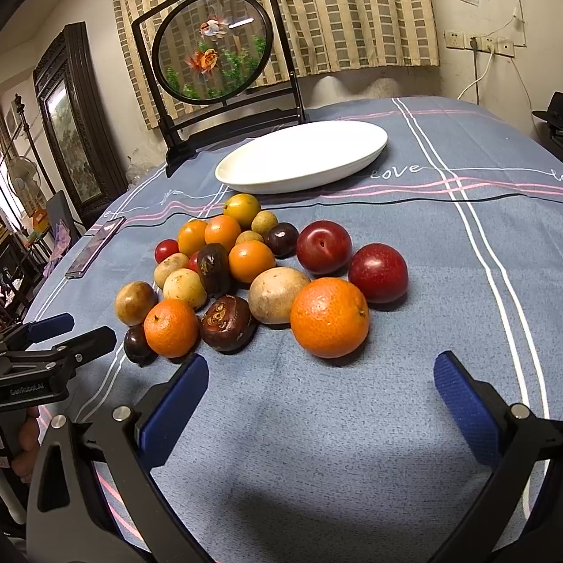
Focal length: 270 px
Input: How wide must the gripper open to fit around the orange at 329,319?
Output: 43 millimeters
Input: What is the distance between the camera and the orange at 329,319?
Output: 135 millimeters
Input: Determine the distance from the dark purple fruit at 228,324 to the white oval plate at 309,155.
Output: 323 millimeters
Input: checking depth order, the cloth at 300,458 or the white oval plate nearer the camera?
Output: The cloth
